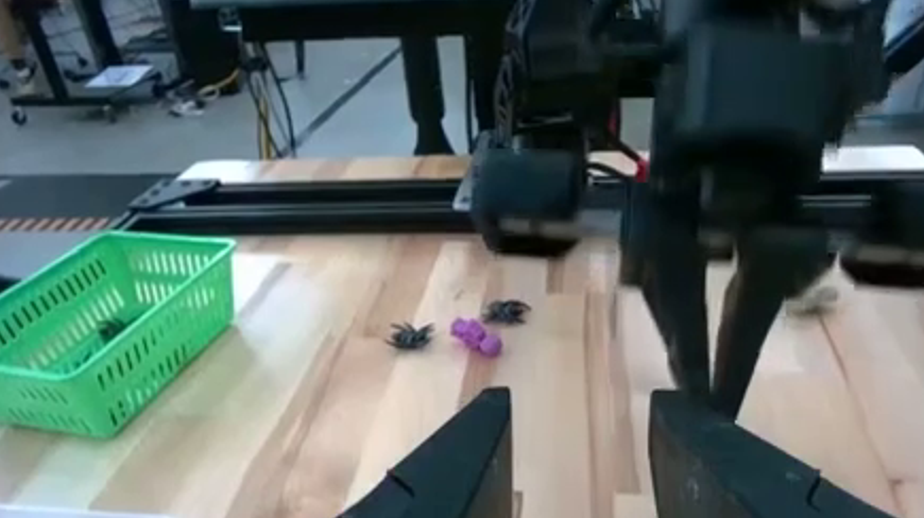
- Is the gap between the gripper fingertips and the black spider at x=413, y=336 at most 800 mm, measured in a straight line? Write 1 for yes and 0 for no.
- 1
- If the small dark trinket at x=506, y=313 moves right, does it get farther from the gripper? Write 1 for yes and 0 for no.
- 0
